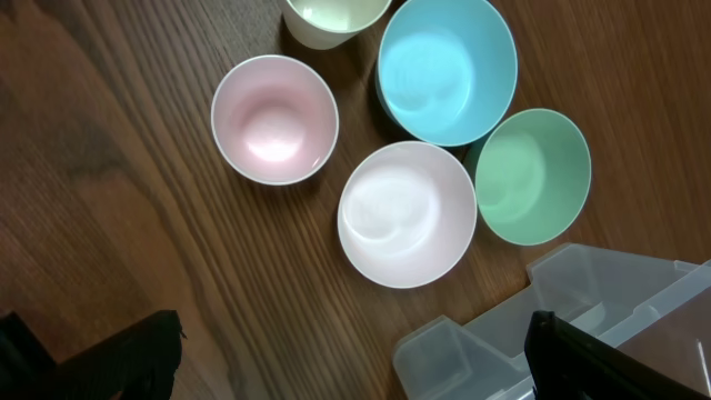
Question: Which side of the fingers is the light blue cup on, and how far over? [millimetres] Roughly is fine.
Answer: Right by 83mm.

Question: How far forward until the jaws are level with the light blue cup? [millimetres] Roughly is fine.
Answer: Approximately 275mm.

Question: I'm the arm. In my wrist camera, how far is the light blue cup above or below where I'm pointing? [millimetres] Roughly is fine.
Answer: Up by 41mm.

